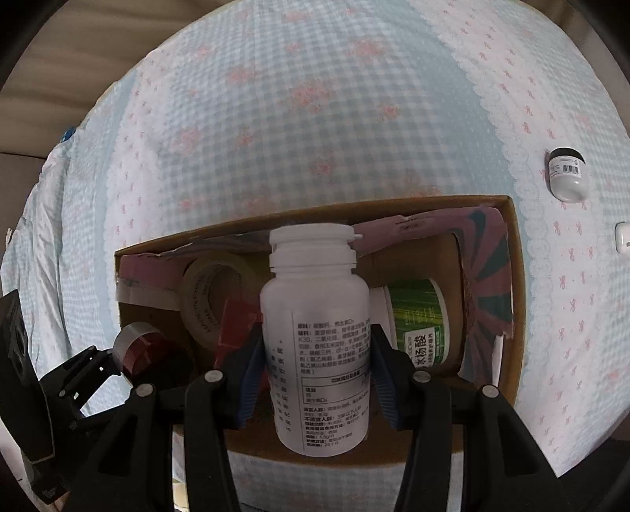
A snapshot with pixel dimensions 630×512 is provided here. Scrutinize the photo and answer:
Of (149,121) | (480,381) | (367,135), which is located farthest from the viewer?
(149,121)

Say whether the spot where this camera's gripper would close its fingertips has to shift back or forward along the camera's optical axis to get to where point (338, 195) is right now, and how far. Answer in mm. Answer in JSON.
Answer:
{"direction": "forward", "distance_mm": 72}

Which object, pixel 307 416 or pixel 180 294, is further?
pixel 180 294

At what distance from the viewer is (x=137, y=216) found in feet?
0.85

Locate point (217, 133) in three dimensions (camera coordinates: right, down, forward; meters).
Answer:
(-0.111, -0.152, 0.227)

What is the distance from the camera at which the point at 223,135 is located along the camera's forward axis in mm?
225

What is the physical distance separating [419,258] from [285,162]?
14.8 cm

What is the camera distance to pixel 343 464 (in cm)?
11.4

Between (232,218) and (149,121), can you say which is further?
(149,121)

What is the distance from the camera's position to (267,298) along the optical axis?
9.4 cm

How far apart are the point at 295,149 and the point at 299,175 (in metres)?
0.03

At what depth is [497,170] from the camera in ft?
0.54

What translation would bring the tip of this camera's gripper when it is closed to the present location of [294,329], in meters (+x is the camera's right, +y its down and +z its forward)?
(-0.009, -0.014, -0.042)

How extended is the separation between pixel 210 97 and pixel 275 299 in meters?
0.29

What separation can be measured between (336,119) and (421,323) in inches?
7.50

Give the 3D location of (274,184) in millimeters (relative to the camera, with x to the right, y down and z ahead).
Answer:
(-39, -77, 214)

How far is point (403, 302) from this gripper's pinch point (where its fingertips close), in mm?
56

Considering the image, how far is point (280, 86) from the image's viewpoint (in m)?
0.21

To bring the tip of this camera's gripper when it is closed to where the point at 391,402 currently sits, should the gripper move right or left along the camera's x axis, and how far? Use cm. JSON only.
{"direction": "right", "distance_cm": 2.5}

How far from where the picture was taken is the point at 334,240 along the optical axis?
0.308ft

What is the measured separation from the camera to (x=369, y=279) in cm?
19.7

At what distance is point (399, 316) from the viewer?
0.449 ft

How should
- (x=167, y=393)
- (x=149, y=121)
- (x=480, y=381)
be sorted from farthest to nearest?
(x=149, y=121)
(x=480, y=381)
(x=167, y=393)

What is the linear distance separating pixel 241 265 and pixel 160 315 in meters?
0.10

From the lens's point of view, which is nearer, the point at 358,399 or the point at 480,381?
the point at 358,399

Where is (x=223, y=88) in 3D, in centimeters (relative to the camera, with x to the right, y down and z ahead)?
(-11.6, -22.4, 22.5)

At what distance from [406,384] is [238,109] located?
29.0cm
